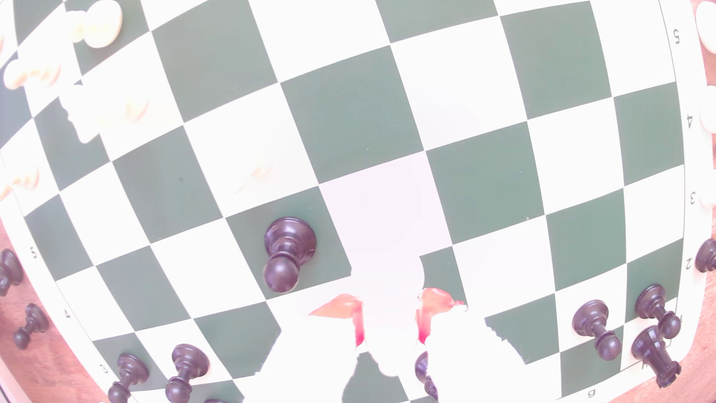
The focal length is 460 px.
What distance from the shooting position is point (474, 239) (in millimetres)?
169

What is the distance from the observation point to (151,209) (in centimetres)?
16.0

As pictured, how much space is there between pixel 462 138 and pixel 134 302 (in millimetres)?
155

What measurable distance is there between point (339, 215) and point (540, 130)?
78 mm

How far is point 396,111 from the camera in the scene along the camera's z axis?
14.8cm

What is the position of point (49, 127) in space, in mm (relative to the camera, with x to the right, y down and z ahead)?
(-139, -36, 143)

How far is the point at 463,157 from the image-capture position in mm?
156

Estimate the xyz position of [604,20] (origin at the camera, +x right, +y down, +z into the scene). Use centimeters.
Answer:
(8.3, -6.9, 13.4)

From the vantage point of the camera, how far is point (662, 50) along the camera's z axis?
5.42 inches

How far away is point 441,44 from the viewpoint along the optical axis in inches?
5.46

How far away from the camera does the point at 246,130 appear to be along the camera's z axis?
14.9 centimetres

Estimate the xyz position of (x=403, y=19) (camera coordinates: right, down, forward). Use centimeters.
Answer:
(0.9, -6.1, 13.5)

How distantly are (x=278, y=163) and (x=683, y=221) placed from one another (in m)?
0.180

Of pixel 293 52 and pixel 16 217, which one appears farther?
pixel 16 217

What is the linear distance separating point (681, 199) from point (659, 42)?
0.073m

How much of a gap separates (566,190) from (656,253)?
0.067 meters

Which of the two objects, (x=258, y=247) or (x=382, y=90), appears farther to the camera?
(x=258, y=247)

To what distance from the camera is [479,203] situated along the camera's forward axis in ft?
0.534

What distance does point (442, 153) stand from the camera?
15.5 cm

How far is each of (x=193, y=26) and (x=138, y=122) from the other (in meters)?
0.041
